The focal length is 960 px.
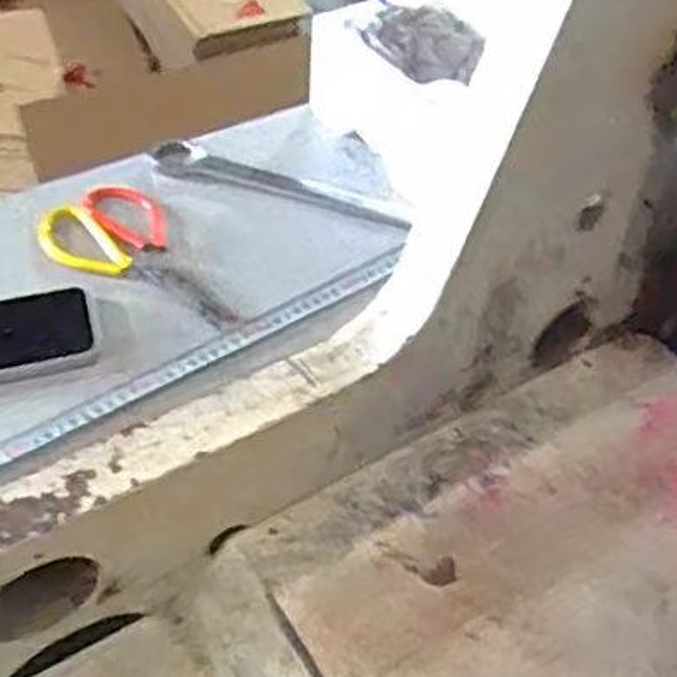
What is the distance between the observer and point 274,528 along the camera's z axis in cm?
80.2

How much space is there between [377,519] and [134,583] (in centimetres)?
19.8

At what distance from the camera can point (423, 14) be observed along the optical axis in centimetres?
90.2

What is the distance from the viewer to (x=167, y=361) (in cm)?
75.2

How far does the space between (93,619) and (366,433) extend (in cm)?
25.6

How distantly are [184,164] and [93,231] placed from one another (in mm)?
123

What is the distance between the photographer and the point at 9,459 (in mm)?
688

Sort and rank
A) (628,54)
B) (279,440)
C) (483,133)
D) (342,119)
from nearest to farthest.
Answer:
1. (628,54)
2. (279,440)
3. (483,133)
4. (342,119)

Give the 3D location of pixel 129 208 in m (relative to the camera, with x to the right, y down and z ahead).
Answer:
(-0.185, -0.116, 0.859)

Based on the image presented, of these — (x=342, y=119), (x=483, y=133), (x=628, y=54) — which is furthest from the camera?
(x=342, y=119)

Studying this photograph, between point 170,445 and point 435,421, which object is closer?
point 170,445

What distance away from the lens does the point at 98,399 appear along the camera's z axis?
0.725 meters

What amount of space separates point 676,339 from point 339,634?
460 mm

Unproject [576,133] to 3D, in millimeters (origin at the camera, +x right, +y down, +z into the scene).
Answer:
(173, -149, 683)

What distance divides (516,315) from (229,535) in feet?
0.993

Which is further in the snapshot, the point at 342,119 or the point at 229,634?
the point at 342,119

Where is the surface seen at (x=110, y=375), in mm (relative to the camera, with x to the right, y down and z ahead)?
(-173, 28, 744)

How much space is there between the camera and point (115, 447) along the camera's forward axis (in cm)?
70.1

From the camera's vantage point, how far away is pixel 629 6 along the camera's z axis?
60.5cm

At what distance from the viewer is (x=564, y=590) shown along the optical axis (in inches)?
30.32

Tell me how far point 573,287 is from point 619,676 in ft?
1.051

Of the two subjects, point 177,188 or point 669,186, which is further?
point 177,188

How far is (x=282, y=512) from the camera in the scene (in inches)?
31.92
